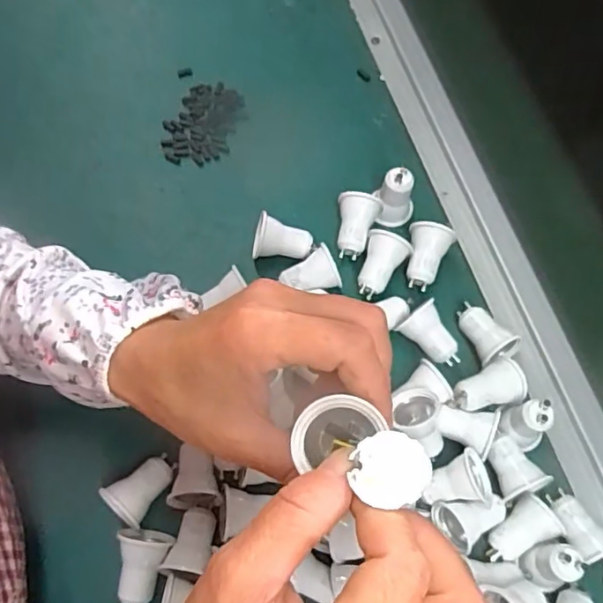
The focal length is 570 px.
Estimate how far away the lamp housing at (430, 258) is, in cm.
41.8
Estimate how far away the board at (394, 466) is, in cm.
17.3
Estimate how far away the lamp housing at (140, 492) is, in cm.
36.7
